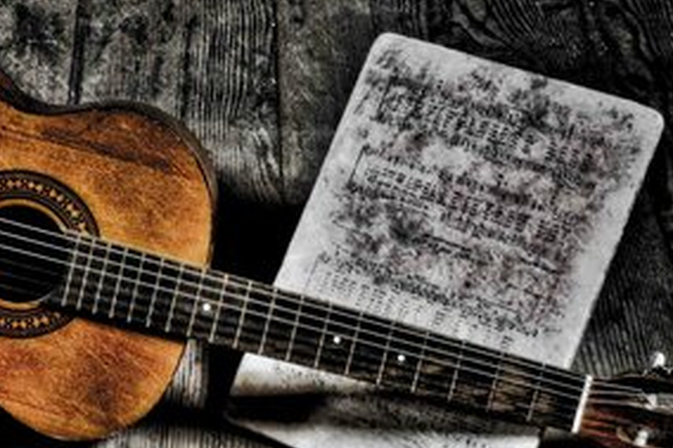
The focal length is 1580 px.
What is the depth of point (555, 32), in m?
1.607
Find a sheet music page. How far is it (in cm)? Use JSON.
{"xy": [451, 257], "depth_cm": 140.3}
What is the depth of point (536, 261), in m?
1.394
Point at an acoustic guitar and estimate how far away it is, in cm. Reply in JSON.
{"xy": [31, 252], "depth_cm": 126.4}
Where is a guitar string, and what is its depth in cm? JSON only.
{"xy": [453, 389], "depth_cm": 126.9}
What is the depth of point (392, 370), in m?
1.265
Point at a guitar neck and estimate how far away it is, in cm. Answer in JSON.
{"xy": [313, 337], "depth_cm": 126.2}
